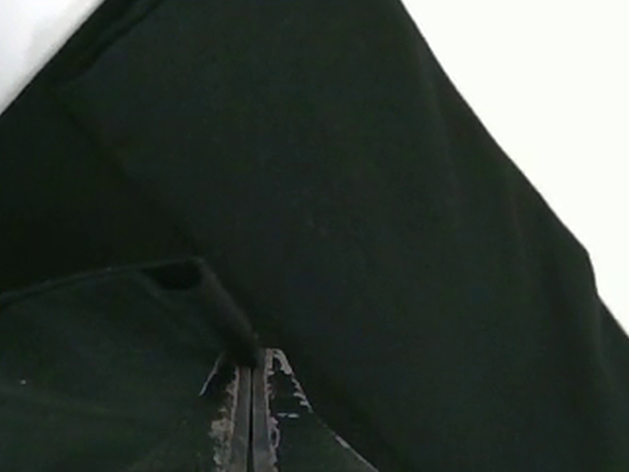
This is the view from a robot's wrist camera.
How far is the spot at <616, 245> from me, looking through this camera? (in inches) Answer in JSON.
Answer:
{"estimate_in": 16.5}
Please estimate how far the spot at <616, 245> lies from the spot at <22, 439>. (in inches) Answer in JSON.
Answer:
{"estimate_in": 12.4}
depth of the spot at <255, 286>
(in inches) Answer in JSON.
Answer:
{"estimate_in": 11.4}
